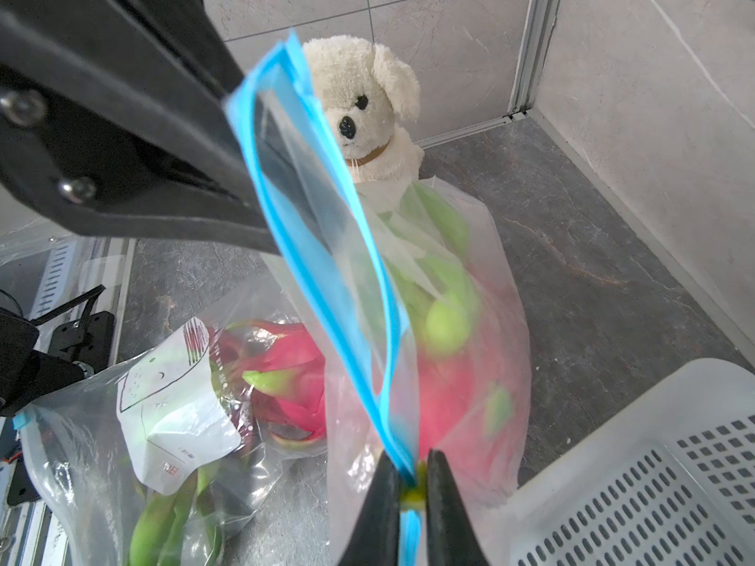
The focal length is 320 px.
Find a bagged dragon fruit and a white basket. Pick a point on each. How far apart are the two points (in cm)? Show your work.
Bagged dragon fruit: pixel (159, 449), depth ≈ 23.2 cm
White basket: pixel (710, 476), depth ≈ 27.5 cm
Gap in the image plane ≈ 44.5 cm
Depth gap = 27.5 - 23.2 = 4.3 cm
Total distance = √(gap in the image plane² + depth gap²) = √(44.5² + 4.3²) = 44.7 cm
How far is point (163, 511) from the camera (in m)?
0.26
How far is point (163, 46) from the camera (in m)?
0.06
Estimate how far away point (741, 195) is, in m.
0.34
